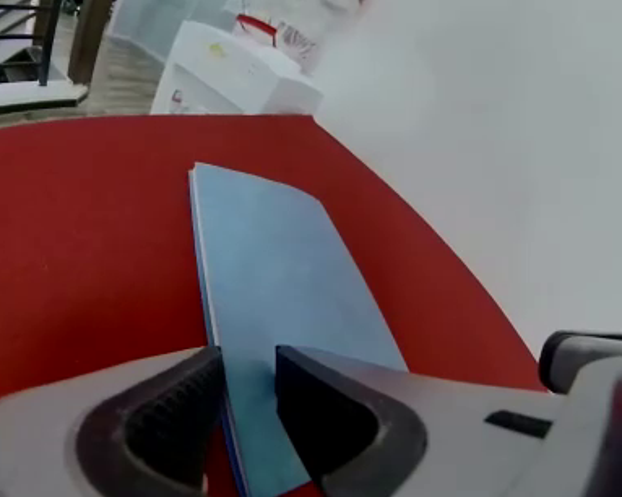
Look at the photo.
| lens-to-notebook at (x=273, y=252) distance | 170 mm. |
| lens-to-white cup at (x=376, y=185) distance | Not in the image. |
| estimated depth of pixel (x=51, y=158) | 95 mm. |
| sensor-to-pixel (x=117, y=62) distance | 1712 mm. |
